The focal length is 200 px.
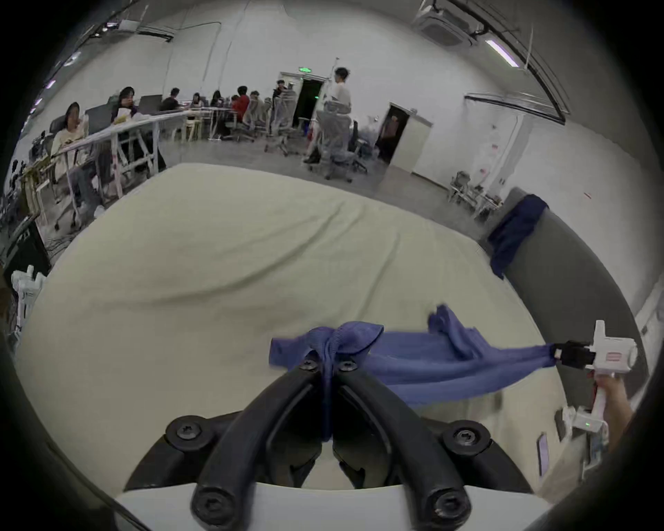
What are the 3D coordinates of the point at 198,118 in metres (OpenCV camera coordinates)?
(-2.921, -3.261, 2.824)

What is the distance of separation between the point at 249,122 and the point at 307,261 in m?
4.322

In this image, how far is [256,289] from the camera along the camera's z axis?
377mm

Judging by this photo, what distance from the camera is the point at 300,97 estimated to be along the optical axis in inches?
178.72

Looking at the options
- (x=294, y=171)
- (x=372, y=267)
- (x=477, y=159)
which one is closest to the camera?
(x=372, y=267)

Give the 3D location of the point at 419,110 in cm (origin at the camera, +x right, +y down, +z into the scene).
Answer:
(287.4, -513.9, 472.8)

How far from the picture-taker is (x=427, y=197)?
4204 millimetres

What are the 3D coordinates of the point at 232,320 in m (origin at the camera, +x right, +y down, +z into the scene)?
(-0.177, 0.096, 0.312)

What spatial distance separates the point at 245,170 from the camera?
855 millimetres

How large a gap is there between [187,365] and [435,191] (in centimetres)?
679.6

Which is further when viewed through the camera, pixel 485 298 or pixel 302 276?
pixel 485 298

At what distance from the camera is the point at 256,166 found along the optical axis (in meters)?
2.372

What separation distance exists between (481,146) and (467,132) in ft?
2.797

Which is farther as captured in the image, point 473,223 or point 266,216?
point 473,223

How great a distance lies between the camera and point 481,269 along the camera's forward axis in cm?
83.3

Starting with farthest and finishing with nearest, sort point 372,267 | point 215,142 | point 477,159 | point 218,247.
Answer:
point 477,159, point 215,142, point 372,267, point 218,247

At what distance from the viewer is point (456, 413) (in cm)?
27.9

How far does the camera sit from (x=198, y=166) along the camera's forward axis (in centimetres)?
79.3

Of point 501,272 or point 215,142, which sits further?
point 215,142

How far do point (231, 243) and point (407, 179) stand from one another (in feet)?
19.426

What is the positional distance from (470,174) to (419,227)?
7.980 m

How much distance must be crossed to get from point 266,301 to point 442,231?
3.475 ft

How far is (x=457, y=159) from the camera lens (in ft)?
18.886
